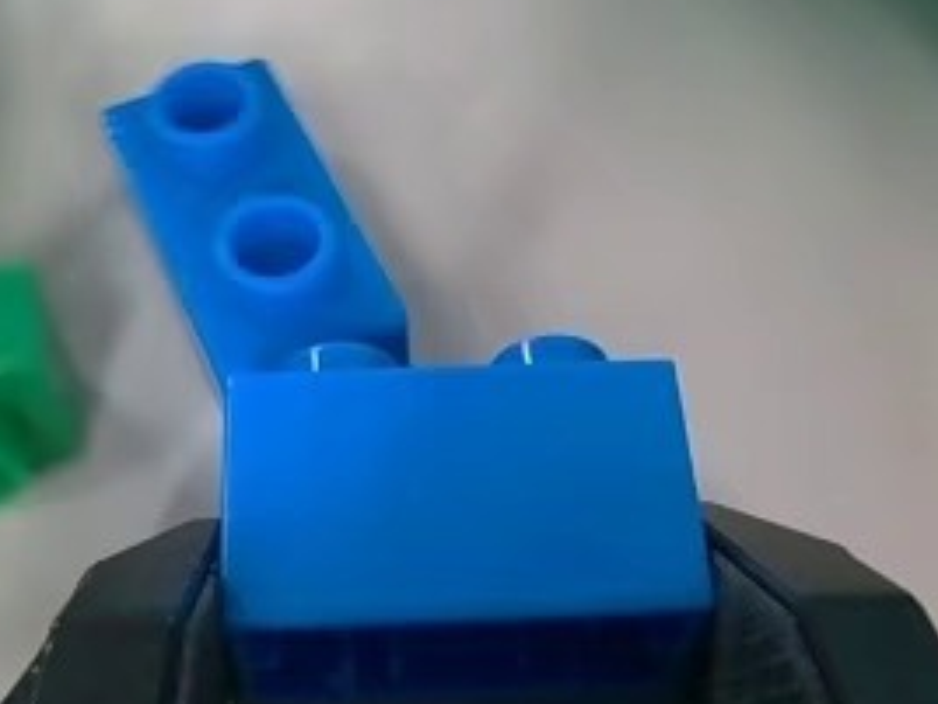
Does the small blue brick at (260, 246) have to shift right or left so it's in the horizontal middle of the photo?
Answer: right
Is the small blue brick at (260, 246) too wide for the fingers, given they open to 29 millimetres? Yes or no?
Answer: No
